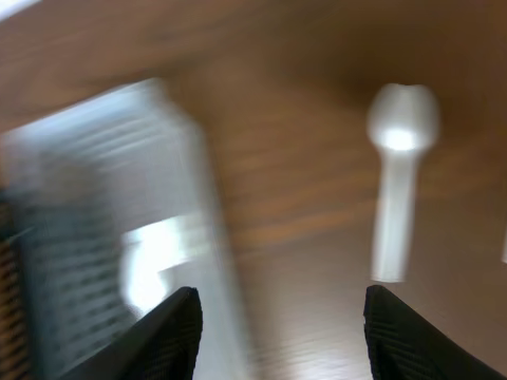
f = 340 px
The lateral correction needed for the spoon near <402, 114> is to the right.
Along where the gripper points, the separation between its tips and the spoon near <402, 114> is 220 mm.
